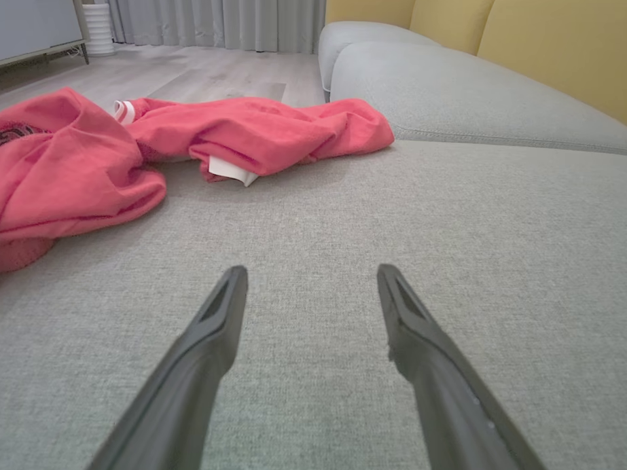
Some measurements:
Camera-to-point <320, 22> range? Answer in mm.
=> 3338 mm
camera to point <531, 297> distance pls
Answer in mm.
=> 185 mm
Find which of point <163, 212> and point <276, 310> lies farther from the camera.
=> point <163, 212>
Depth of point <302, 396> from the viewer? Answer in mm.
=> 137 mm
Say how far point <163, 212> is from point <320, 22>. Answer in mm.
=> 3746 mm
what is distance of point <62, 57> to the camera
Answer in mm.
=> 2595 mm
